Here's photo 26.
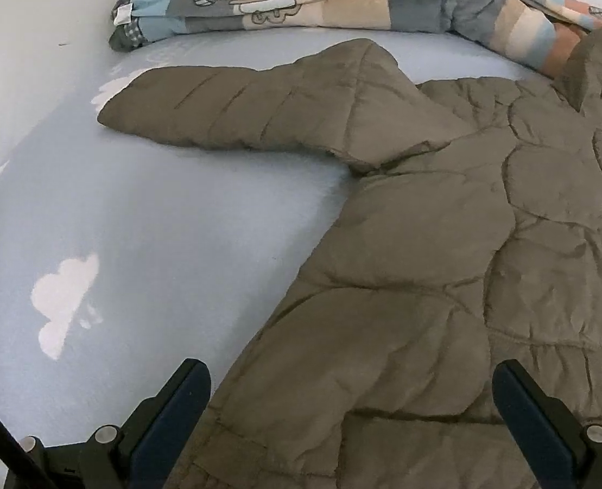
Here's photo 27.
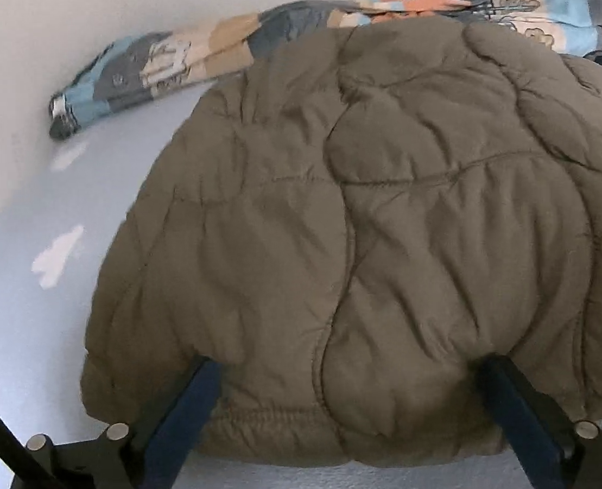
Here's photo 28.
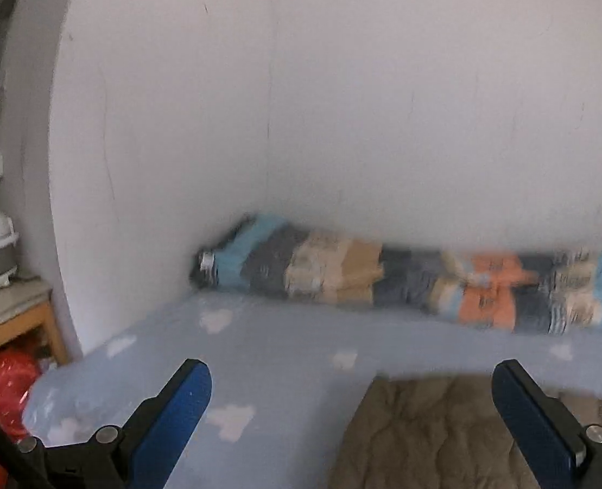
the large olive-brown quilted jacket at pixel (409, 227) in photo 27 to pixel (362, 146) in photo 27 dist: 4.8 cm
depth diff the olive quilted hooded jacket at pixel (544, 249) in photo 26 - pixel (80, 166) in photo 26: -17.8 cm
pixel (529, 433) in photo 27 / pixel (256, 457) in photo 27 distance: 9.7 cm
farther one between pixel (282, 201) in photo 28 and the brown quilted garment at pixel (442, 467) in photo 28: pixel (282, 201) in photo 28
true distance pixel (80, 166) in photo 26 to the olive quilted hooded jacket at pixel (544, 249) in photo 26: 46.5 cm
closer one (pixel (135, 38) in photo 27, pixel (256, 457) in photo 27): pixel (256, 457) in photo 27
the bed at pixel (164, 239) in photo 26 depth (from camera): 24.8 cm
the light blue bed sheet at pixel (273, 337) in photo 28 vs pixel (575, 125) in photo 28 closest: the light blue bed sheet at pixel (273, 337) in photo 28
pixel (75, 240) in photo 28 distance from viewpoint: 66.3 cm
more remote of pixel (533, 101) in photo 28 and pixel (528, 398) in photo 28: pixel (533, 101) in photo 28
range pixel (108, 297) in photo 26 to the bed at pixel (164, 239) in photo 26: 6.4 cm
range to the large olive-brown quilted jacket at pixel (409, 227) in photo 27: 11.2 cm
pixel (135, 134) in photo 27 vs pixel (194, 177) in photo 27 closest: pixel (194, 177) in photo 27
